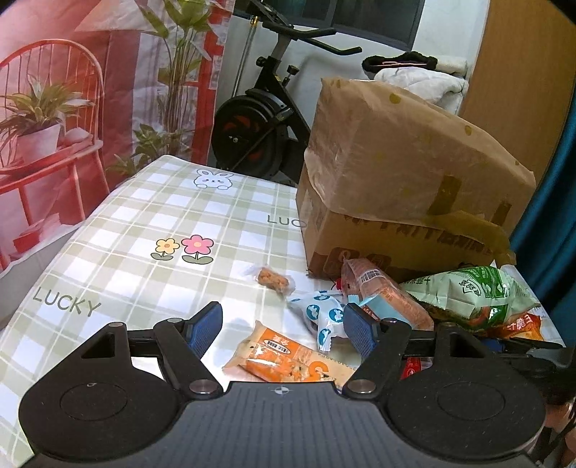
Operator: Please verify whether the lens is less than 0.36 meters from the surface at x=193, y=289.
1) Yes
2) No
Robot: 1)
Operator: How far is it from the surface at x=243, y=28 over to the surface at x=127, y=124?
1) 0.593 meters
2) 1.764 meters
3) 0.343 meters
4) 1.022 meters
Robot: 4)
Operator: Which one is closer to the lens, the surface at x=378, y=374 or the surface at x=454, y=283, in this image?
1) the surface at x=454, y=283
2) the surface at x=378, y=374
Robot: 2)
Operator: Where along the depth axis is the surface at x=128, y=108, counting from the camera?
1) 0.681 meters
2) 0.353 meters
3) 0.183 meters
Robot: 1)
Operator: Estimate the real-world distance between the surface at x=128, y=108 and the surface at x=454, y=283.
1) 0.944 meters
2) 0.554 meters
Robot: 1)
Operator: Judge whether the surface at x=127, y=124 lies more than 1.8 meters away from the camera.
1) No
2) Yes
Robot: 1)
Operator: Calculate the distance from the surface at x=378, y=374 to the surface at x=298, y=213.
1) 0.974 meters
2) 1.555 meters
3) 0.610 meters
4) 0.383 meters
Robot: 4)
